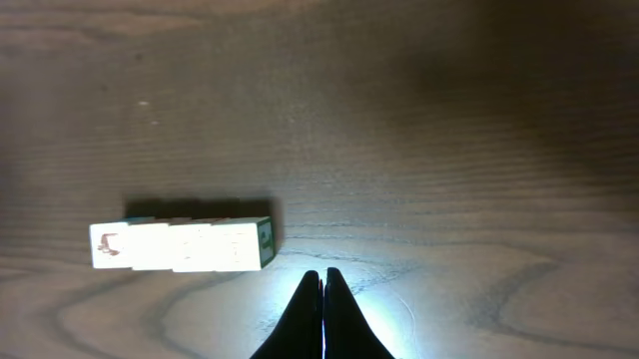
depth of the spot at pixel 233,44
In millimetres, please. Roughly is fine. 229 mm
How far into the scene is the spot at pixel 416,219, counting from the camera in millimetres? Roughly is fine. 207 mm
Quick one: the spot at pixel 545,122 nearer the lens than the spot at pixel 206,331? Yes
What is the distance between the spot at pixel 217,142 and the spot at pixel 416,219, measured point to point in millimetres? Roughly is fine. 147 mm
